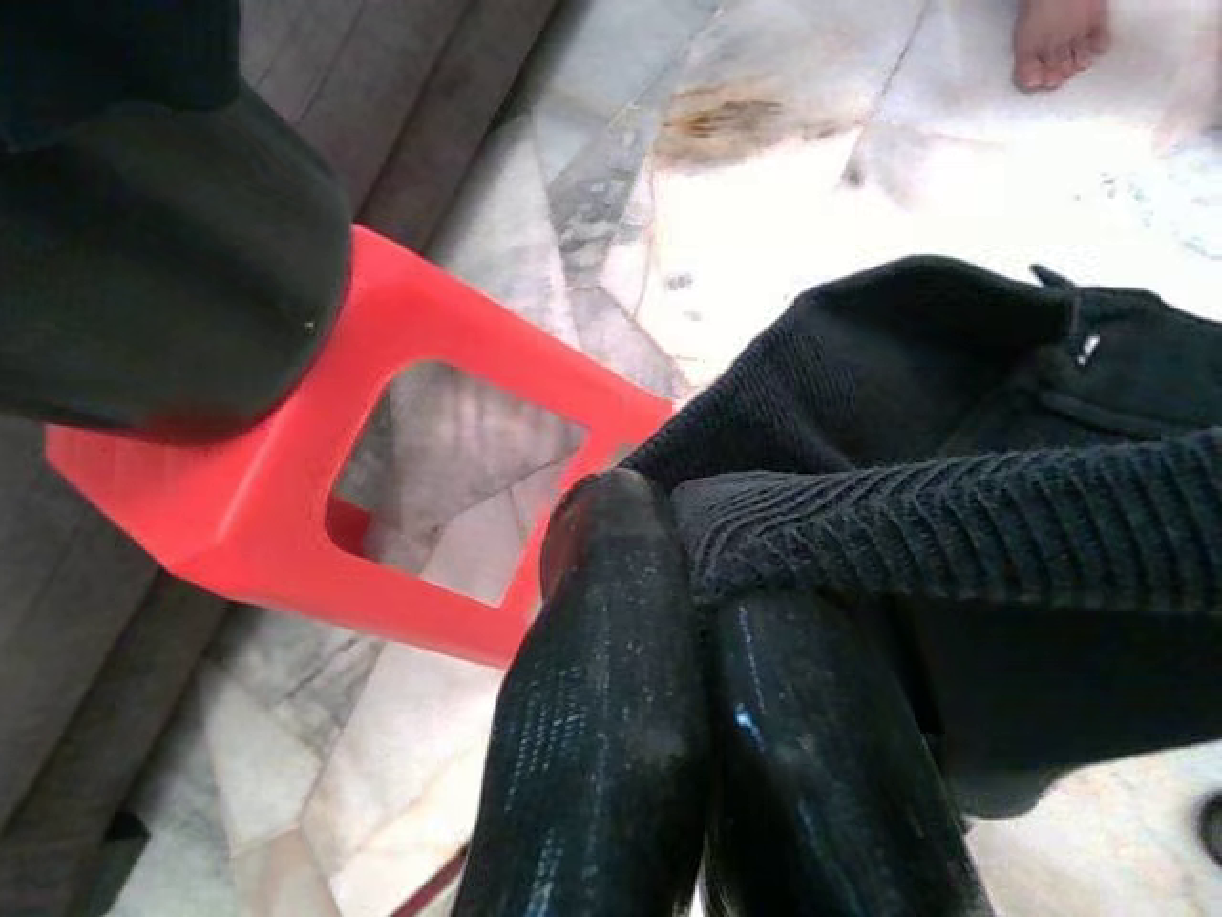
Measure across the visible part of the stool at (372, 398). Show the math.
Real size ≈ 26.7 cm
Edge pixels: (253, 602), (445, 274)
Size in pixels = sqrt((445 - 253)^2 + (602 - 274)^2) = 380 px
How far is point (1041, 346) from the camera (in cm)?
14.2
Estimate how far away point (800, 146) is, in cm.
86.3
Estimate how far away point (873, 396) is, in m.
0.125
